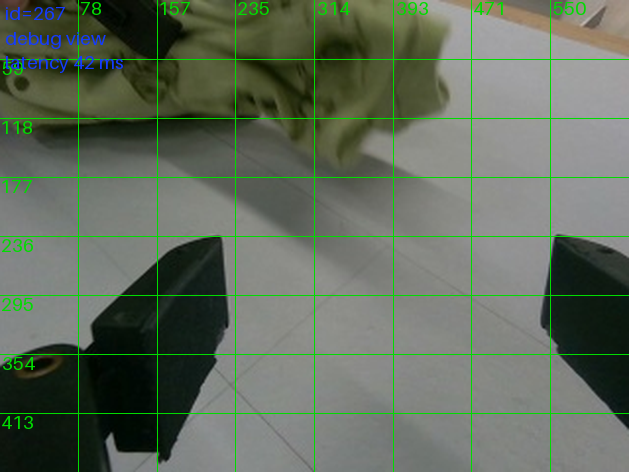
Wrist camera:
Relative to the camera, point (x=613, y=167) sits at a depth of 0.237 meters.
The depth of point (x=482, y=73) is 0.316 meters.
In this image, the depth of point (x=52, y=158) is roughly 0.256 meters.
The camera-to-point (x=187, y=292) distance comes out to 0.078 meters.
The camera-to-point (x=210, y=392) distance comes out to 0.157 meters.
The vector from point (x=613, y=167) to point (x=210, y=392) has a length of 0.246 meters.
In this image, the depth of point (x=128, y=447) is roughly 0.071 meters.
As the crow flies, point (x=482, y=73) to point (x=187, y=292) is 0.311 meters.
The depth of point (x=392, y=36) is 0.171 meters.
